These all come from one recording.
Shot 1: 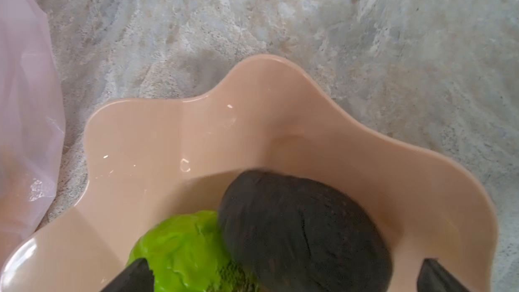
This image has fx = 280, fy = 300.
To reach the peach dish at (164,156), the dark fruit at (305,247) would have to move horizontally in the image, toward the left.
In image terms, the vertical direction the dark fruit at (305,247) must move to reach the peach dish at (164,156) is up.
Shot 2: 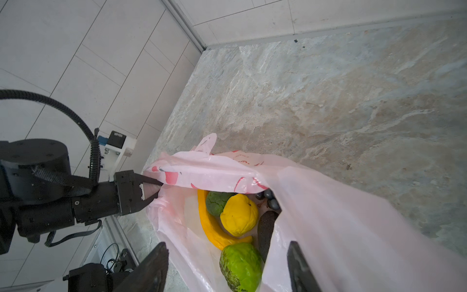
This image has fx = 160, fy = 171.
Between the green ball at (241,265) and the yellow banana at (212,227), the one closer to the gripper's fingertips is the green ball.
